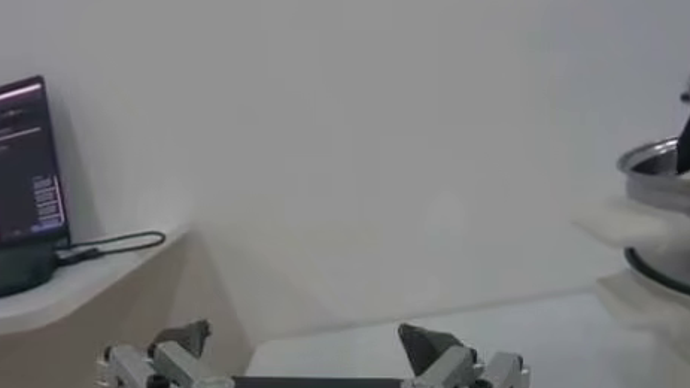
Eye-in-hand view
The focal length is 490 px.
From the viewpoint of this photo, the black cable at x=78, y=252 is 59.7 cm away.
